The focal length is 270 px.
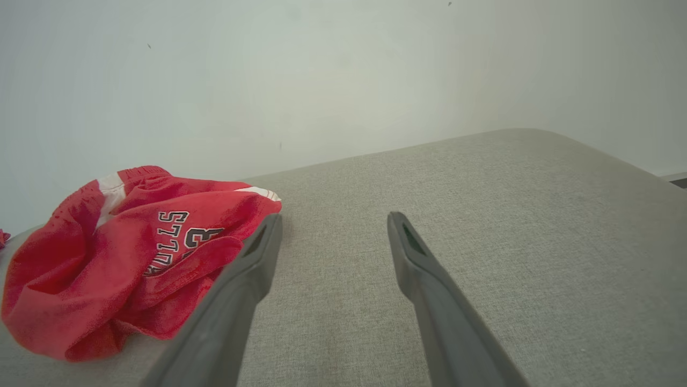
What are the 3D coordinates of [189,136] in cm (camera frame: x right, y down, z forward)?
(-33.8, -16.8, 57.0)

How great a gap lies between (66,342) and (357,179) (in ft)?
0.999

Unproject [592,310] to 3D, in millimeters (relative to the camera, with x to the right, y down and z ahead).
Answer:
(160, 63, 162)

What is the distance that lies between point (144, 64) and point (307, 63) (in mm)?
321

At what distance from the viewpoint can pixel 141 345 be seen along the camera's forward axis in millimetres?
197

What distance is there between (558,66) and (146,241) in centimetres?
73.4

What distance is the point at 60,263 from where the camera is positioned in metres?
0.202

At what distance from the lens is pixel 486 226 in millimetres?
236

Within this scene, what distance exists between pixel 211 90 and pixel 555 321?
0.629m

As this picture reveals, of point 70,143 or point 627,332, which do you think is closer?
point 627,332

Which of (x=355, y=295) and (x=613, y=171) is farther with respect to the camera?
(x=613, y=171)

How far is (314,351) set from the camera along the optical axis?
0.568 feet

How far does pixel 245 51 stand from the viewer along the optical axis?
49.4 cm

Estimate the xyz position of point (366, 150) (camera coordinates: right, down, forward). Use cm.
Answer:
(4.9, -14.2, 59.3)

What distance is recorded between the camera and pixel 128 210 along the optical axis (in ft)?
0.682

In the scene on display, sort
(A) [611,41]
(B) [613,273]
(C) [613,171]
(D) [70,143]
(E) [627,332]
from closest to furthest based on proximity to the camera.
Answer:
1. (E) [627,332]
2. (B) [613,273]
3. (C) [613,171]
4. (A) [611,41]
5. (D) [70,143]

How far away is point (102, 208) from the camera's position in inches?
8.67

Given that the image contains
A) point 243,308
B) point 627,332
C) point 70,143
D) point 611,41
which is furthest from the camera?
point 70,143

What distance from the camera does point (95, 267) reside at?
7.95 inches

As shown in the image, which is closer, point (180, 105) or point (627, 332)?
point (627, 332)

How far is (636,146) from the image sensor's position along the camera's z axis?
59.0cm

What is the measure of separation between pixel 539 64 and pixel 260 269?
2.207 feet

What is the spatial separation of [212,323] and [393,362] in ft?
0.435
